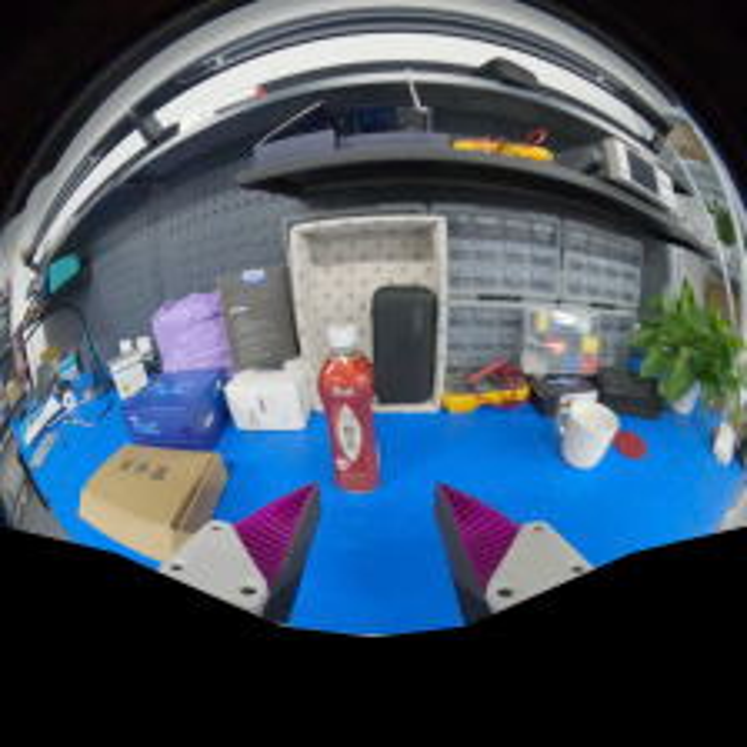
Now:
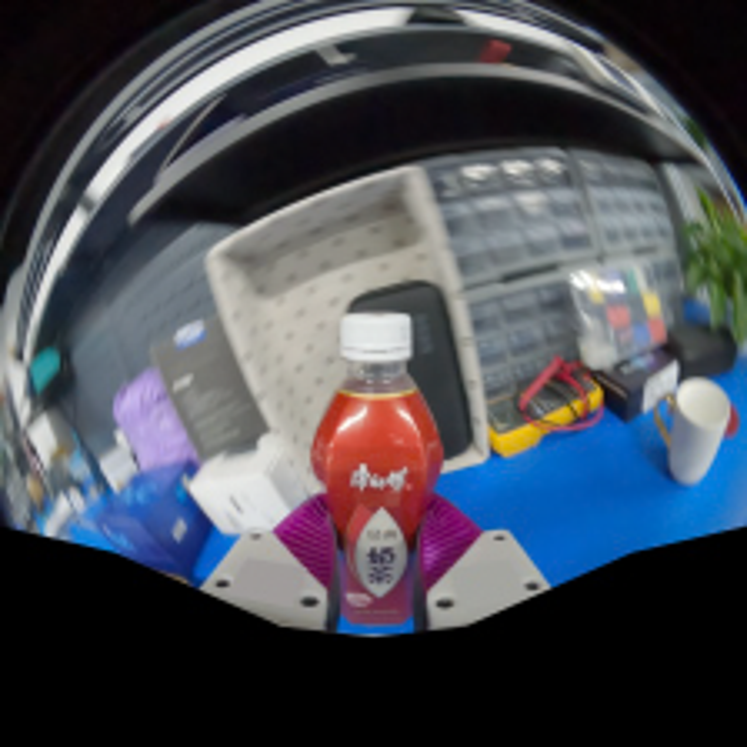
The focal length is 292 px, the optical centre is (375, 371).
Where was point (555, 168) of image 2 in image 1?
[546, 231]
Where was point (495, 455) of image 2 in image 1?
[444, 409]
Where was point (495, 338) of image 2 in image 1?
[462, 334]
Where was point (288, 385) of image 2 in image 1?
[317, 329]
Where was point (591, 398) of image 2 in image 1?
[519, 392]
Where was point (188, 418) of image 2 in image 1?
[234, 336]
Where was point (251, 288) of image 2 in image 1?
[310, 256]
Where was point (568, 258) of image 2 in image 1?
[531, 295]
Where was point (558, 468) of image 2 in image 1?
[483, 427]
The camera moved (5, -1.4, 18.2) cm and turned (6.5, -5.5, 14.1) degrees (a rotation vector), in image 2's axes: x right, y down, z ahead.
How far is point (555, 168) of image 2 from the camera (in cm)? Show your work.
Match in image 1: (546, 231)
Lens distortion: too large to triangulate
Estimated depth: about 27.8 cm
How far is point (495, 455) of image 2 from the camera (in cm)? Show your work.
Match in image 1: (444, 409)
Lens distortion: too large to triangulate
Estimated depth: about 34.5 cm
